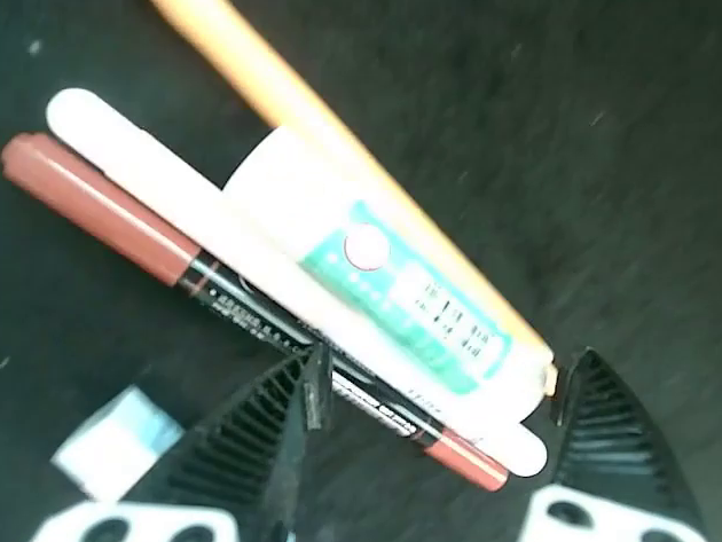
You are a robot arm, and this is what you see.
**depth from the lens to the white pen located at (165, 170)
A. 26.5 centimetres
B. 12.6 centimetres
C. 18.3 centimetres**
B.

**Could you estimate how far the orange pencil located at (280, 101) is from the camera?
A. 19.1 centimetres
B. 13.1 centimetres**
B.

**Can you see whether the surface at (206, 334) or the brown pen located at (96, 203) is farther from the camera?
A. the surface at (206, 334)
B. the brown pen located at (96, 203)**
A.

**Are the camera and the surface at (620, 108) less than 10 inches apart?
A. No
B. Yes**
B.

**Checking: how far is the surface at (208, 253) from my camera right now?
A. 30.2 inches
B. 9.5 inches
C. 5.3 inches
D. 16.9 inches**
C.

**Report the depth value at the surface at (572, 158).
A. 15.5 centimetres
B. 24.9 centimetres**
A.

